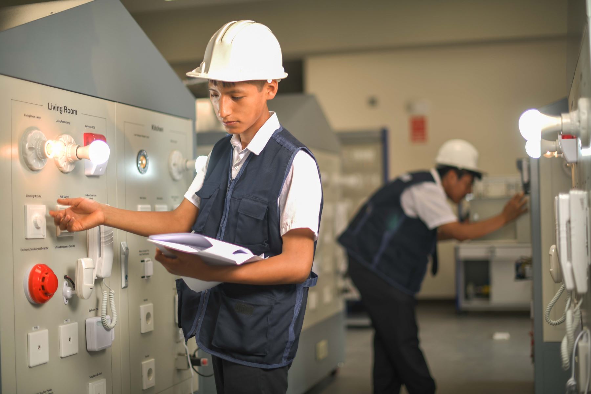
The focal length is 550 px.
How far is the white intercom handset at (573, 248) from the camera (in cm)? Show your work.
Edges: (573, 189), (577, 293)
Actual size ≈ 22.4 cm
Size in the image = √((577 − 573)² + (293 − 189)²) = 104 px
Distance from the camera = focal length × actual size ÷ size in the image = 550 × 22.4 ÷ 104 = 118.5 cm
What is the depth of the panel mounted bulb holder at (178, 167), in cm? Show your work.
Edges: (177, 150), (177, 180)
Actual size ≈ 11.4 cm
Size in the image = 180 − 150 = 30 px
Distance from the camera = focal length × actual size ÷ size in the image = 550 × 11.4 ÷ 30 = 209.0 cm
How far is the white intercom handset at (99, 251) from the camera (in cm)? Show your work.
Edges: (100, 225), (100, 278)
Actual size ≈ 15.6 cm
Size in the image = 278 − 225 = 53 px
Distance from the camera = focal length × actual size ÷ size in the image = 550 × 15.6 ÷ 53 = 161.9 cm
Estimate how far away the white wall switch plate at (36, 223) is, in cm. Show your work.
Edges: (35, 204), (35, 238)
Actual size ≈ 8.7 cm
Size in the image = 238 − 204 = 34 px
Distance from the camera = focal length × actual size ÷ size in the image = 550 × 8.7 ÷ 34 = 140.7 cm
